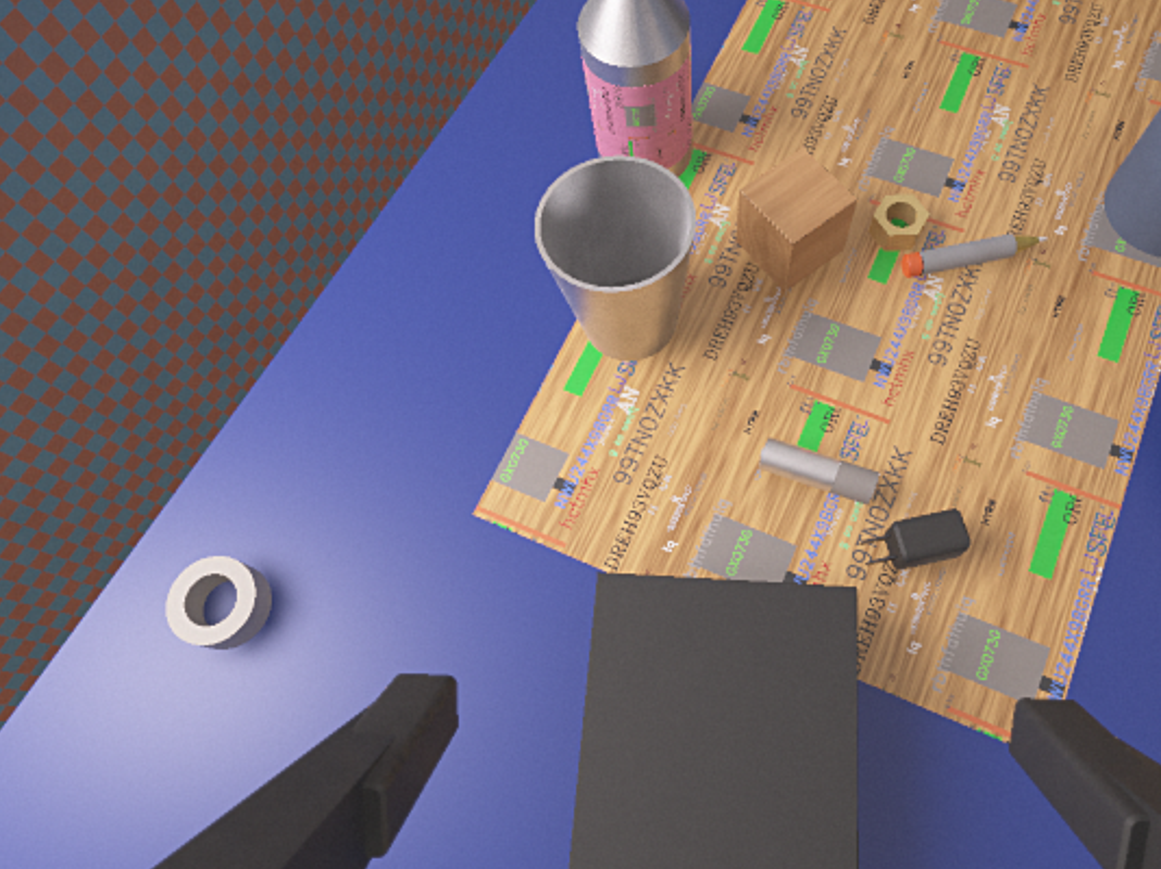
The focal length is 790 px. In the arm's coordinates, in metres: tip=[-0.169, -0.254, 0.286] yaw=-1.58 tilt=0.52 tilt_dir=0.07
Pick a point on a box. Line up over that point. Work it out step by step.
Box: at (718, 765)
Where the gripper would land: (711, 751)
Error right in the picture ≈ 0.003 m
Error up in the picture ≈ -0.007 m
Picture right, in the arm's axes = (cos(yaw), sin(yaw)) = (cos(-1.58), sin(-1.58)) = (-0.009, -1.000)
Picture up, in the arm's axes = (-sin(yaw), cos(yaw)) = (1.000, -0.009)
Move = error right * picture right + error up * picture up = 0.003 * (-0.009, -1.000) + (-0.007) * (1.000, -0.009) = (-0.007, -0.003) m
New position = tip + move = (-0.169, -0.254) + (-0.007, -0.003) = (-0.176, -0.257) m
Distance to move = sqrt((-0.007)^2 + (-0.003)^2) = 0.008 m
Lined up to begin with (within 0.02 m)? 0.008 < 0.02, so yes
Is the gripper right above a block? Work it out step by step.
Block: at (794, 218)
Where the gripper would land: (711, 751)
Error right in the picture ≈ 0.046 m
Error up in the picture ≈ 0.318 m
Picture right, in the arm's axes = (cos(yaw), sin(yaw)) = (cos(-1.58), sin(-1.58)) = (-0.009, -1.000)
Picture up, in the arm's axes = (-sin(yaw), cos(yaw)) = (1.000, -0.009)
Move = error right * picture right + error up * picture up = 0.046 * (-0.009, -1.000) + 0.318 * (1.000, -0.009) = (0.318, -0.049) m
New position = tip + move = (-0.169, -0.254) + (0.318, -0.049) = (0.149, -0.303) m
Distance to move = sqrt(0.318^2 + (-0.049)^2) = 0.322 m
Lined up (within 0.02 m)? 0.322 >= 0.02, so no
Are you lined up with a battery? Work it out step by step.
Battery: at (818, 470)
Where the gripper would land: (711, 751)
Error right in the picture ≈ 0.061 m
Error up in the picture ≈ 0.164 m
Picture right, in the arm's axes = (cos(yaw), sin(yaw)) = (cos(-1.58), sin(-1.58)) = (-0.009, -1.000)
Picture up, in the arm's axes = (-sin(yaw), cos(yaw)) = (1.000, -0.009)
Move = error right * picture right + error up * picture up = 0.061 * (-0.009, -1.000) + 0.164 * (1.000, -0.009) = (0.163, -0.062) m
New position = tip + move = (-0.169, -0.254) + (0.163, -0.062) = (-0.006, -0.316) m
Distance to move = sqrt(0.163^2 + (-0.062)^2) = 0.174 m
Lined up (within 0.02 m)? 0.174 >= 0.02, so no
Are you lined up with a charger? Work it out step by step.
Charger: at (925, 539)
Where the gripper would land: (711, 751)
Error right in the picture ≈ 0.119 m
Error up in the picture ≈ 0.120 m
Picture right, in the arm's axes = (cos(yaw), sin(yaw)) = (cos(-1.58), sin(-1.58)) = (-0.009, -1.000)
Picture up, in the arm's axes = (-sin(yaw), cos(yaw)) = (1.000, -0.009)
Move = error right * picture right + error up * picture up = 0.119 * (-0.009, -1.000) + 0.120 * (1.000, -0.009) = (0.119, -0.120) m
New position = tip + move = (-0.169, -0.254) + (0.119, -0.120) = (-0.050, -0.374) m
Distance to move = sqrt(0.119^2 + (-0.120)^2) = 0.169 m
Lined up (within 0.02 m)? 0.169 >= 0.02, so no
